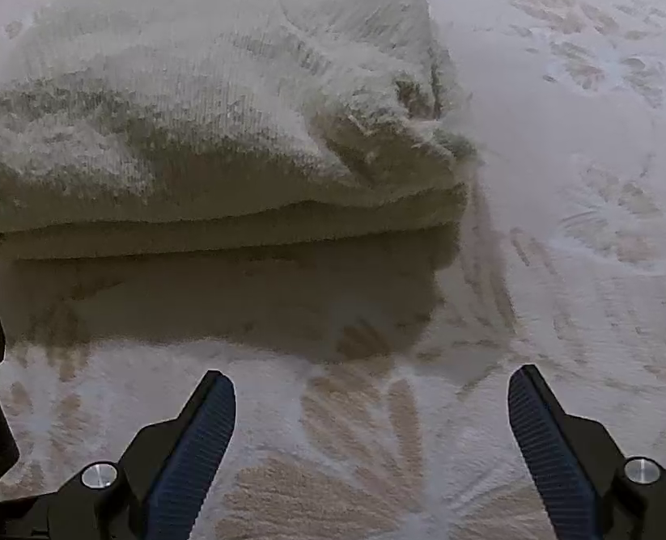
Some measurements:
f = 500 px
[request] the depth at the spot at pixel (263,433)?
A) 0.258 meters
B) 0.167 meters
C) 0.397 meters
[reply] B
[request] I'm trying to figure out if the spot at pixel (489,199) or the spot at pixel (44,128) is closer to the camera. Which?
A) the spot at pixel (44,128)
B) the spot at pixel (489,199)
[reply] A
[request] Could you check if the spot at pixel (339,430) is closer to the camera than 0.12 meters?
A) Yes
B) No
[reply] B
